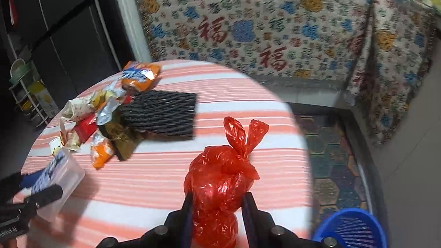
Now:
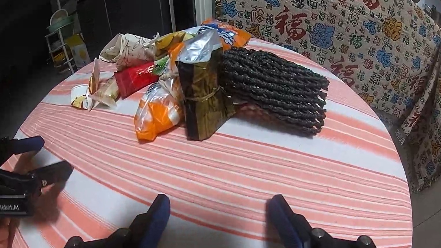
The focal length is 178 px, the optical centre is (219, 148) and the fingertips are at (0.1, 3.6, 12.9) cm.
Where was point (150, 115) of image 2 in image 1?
[97, 153]
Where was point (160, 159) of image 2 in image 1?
[107, 176]
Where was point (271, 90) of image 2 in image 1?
[151, 121]
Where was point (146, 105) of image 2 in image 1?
[93, 148]
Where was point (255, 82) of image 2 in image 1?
[140, 120]
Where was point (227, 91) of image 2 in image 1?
[132, 128]
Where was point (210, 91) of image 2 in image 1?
[121, 132]
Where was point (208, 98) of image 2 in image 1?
[121, 137]
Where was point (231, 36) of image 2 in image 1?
[143, 74]
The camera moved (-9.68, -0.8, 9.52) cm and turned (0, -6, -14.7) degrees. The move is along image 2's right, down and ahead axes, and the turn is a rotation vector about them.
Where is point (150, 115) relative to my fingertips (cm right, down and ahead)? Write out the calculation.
In image 1: (97, 153)
Lens distortion: too large to triangulate
Estimated depth: about 14.6 cm
Right of the camera: about -6.0 cm
Down from the camera: about -2.9 cm
Offset = (right, down, depth) - fingertips = (-6.0, -2.9, 14.6) - (0.1, 3.6, 12.9) = (-6.1, -6.5, 1.7) cm
Would the fingertips close on that exact spot? no
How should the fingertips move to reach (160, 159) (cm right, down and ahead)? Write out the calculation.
In image 1: (107, 176)
Lens distortion: too large to triangulate
Estimated depth: about 14.1 cm
Right of the camera: about -4.9 cm
Down from the camera: about 0.9 cm
Offset = (right, down, depth) - fingertips = (-4.9, 0.9, 14.1) - (0.1, 3.6, 12.9) = (-5.0, -2.7, 1.2) cm
Would the fingertips close on that exact spot? no
